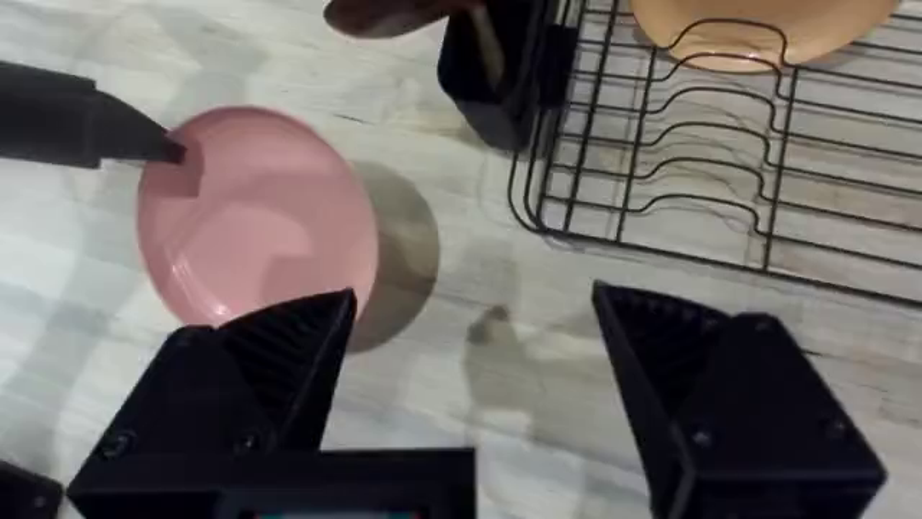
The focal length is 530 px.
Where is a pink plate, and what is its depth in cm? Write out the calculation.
Location: (257, 231)
Edges: (137, 223), (369, 202)
Apparent size = √((369 − 137)² + (223 − 202)²) = 233 px
Physical size ≈ 16.5 cm
Distance = focal length × physical size / apparent size = 530 × 16.5 / 233 = 37.5 cm
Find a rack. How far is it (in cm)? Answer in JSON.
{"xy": [744, 172], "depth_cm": 42.1}
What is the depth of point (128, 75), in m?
0.519
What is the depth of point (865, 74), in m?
0.418
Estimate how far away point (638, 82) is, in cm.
44.3
